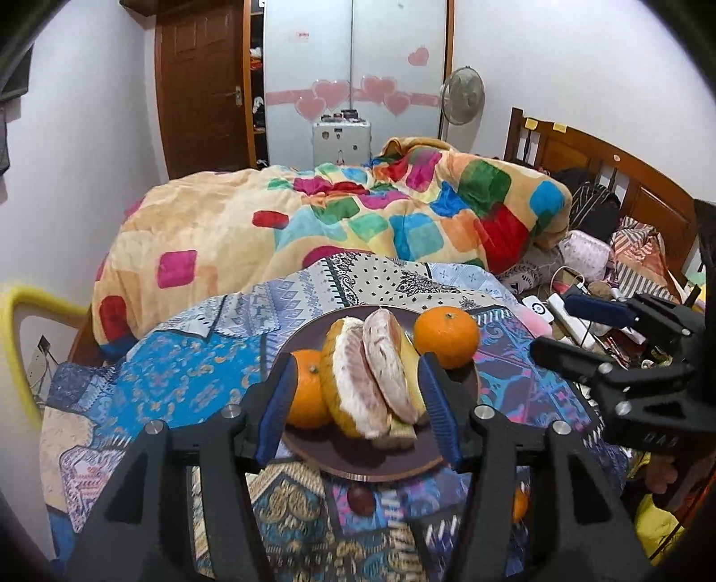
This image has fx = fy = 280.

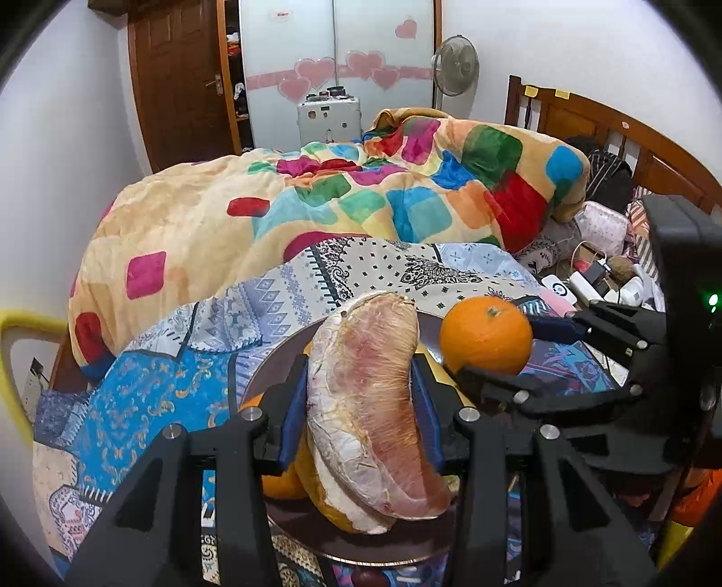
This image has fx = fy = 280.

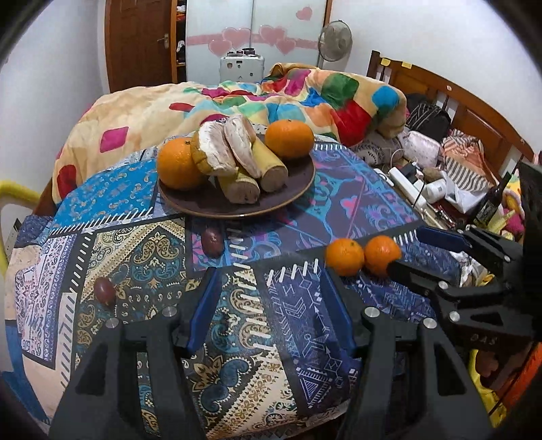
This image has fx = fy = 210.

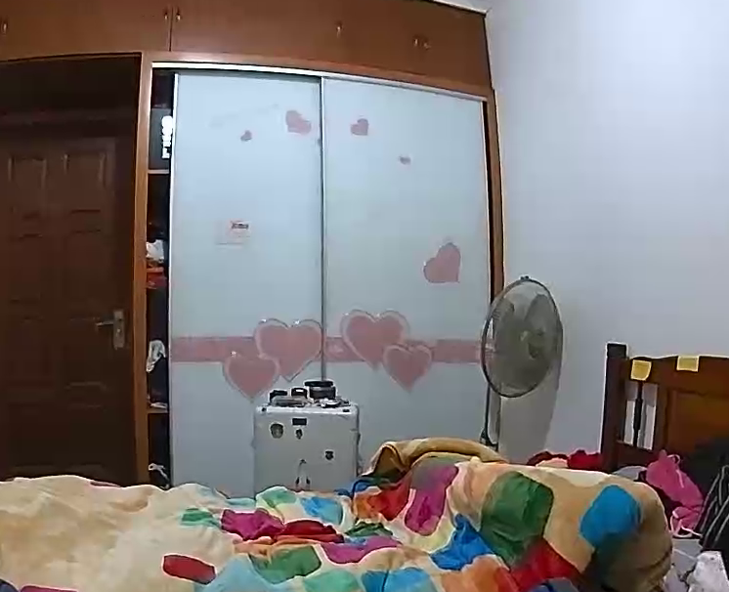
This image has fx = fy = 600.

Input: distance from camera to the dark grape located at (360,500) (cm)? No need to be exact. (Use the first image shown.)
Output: About 16 centimeters from the camera.
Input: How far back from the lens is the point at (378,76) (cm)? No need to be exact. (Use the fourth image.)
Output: Around 254 centimeters.
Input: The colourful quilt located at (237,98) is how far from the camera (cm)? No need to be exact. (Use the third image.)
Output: Looks like 64 centimeters.
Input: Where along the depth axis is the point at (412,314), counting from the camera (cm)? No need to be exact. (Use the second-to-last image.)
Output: About 14 centimeters.
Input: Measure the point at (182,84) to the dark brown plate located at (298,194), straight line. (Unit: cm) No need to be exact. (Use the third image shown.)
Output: I'd say 91 centimeters.
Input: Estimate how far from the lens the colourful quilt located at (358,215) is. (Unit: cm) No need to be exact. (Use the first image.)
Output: Its depth is about 62 centimeters.
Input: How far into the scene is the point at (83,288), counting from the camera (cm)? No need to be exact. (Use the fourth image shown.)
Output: The point at (83,288) sits about 265 centimeters away.
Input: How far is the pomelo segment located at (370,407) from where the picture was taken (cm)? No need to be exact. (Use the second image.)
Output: Roughly 10 centimeters.
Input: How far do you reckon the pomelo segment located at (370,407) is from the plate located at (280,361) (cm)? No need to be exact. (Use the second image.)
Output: Roughly 12 centimeters in a straight line.
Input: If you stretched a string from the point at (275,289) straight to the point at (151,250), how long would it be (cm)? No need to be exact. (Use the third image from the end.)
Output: Close to 28 centimeters.
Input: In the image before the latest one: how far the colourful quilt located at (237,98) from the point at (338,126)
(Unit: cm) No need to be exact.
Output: Best guess: 36 centimeters.
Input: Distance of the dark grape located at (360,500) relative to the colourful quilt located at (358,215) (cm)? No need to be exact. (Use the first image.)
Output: I get 56 centimeters.
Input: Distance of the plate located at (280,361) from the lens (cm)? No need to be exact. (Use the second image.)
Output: Roughly 20 centimeters.
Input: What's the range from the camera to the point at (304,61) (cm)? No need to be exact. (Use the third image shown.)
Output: It's roughly 170 centimeters from the lens.
